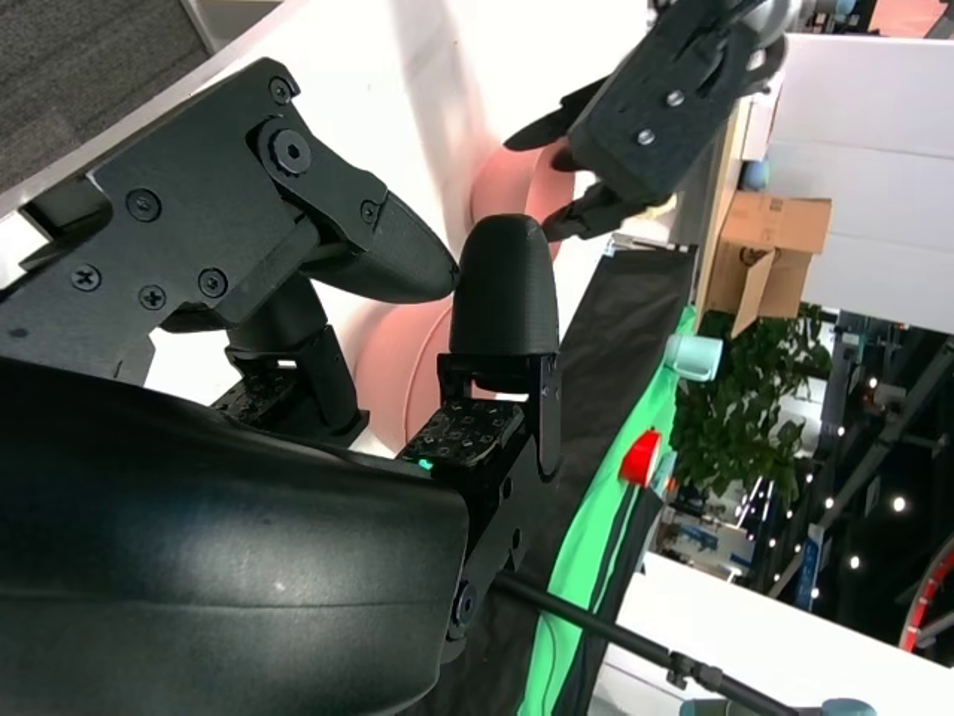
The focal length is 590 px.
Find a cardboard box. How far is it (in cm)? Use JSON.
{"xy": [769, 239], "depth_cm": 195.3}
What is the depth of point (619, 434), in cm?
99.3
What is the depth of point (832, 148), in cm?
187.0
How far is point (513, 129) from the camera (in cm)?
50.7
